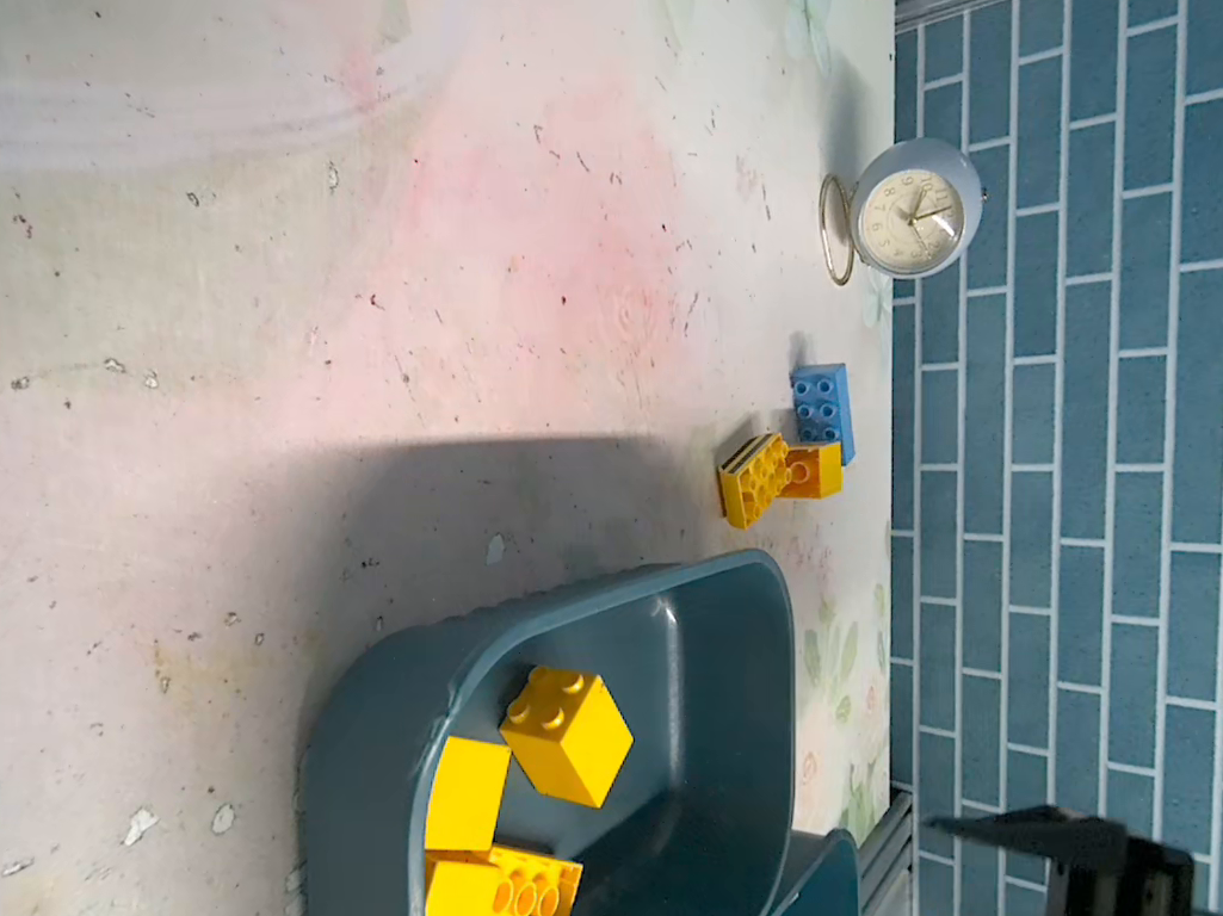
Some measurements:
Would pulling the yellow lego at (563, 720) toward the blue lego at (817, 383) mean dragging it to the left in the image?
No.

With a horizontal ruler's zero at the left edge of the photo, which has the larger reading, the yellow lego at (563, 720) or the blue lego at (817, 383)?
The blue lego.

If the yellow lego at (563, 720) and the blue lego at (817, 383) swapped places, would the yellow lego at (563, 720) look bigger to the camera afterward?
No.

